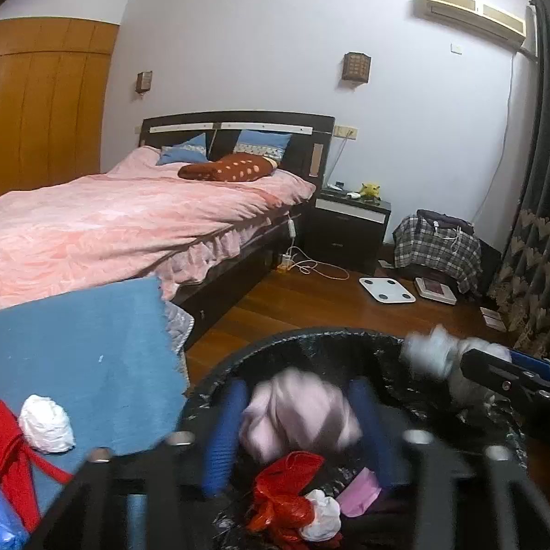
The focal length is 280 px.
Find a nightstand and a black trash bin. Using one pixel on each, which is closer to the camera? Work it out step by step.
Nightstand: pixel (351, 221), depth ≈ 169.0 cm
Black trash bin: pixel (325, 339), depth ≈ 35.2 cm
Depths: 35.2 < 169.0
Closer to the camera: black trash bin
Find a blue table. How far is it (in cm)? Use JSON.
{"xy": [80, 347], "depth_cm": 27.9}
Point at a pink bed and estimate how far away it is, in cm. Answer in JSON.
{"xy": [114, 227], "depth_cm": 63.4}
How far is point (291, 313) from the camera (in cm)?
133.3
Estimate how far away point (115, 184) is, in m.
1.223
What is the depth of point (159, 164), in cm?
180.8
